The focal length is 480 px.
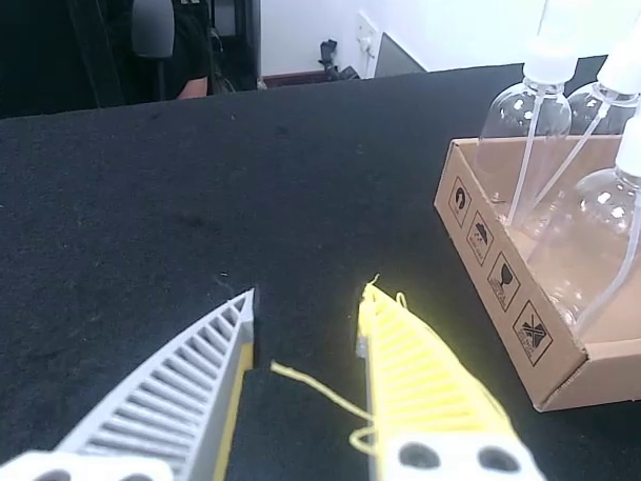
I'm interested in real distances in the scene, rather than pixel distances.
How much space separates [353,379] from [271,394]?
0.137 feet

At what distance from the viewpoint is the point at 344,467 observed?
8.28 inches

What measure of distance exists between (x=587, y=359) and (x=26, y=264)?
28.9cm

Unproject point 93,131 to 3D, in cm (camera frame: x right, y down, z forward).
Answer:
(-18.3, -8.8, 38.2)

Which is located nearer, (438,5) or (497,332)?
(497,332)

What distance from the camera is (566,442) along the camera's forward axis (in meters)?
0.222

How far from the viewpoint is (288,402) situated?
23.1 cm

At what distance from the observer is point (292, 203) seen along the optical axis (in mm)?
338

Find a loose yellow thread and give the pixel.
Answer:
(319, 389)

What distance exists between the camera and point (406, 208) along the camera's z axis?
13.47 inches

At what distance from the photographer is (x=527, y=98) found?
0.220 m

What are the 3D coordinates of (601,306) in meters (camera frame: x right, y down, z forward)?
(0.125, 0.030, 0.217)

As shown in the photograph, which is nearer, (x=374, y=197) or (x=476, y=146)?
(x=476, y=146)

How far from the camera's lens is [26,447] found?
0.672 feet

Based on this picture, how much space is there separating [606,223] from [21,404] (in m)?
0.264

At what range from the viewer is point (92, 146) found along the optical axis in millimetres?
365

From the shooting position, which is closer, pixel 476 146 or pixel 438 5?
pixel 476 146

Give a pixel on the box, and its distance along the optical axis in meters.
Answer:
(502, 281), 0.244 meters

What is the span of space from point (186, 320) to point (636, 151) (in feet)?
0.710
